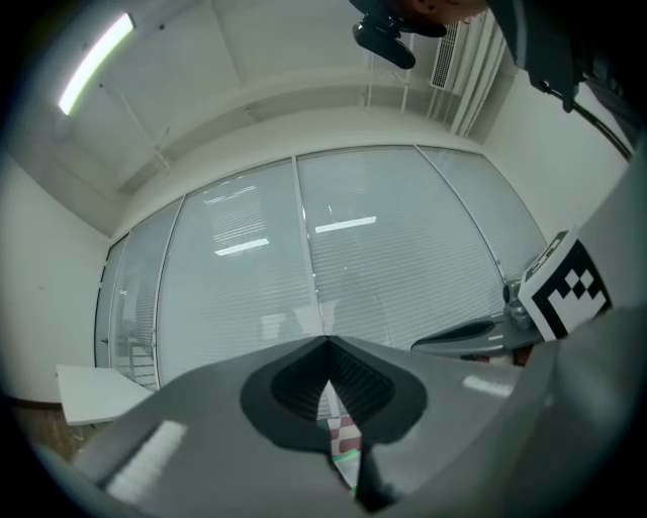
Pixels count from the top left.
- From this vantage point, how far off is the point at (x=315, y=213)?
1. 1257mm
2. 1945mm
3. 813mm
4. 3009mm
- 3. 813mm
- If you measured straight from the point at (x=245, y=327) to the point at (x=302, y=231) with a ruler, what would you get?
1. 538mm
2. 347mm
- 1. 538mm
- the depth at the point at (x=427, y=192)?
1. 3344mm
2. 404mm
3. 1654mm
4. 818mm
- 4. 818mm
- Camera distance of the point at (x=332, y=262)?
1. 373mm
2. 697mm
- 2. 697mm
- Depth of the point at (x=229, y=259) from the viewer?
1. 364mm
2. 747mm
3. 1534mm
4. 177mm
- 2. 747mm
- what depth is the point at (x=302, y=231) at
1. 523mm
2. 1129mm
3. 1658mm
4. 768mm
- 4. 768mm
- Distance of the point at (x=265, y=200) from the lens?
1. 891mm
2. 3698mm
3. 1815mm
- 1. 891mm
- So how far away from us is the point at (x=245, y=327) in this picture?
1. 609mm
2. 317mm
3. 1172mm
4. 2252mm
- 1. 609mm
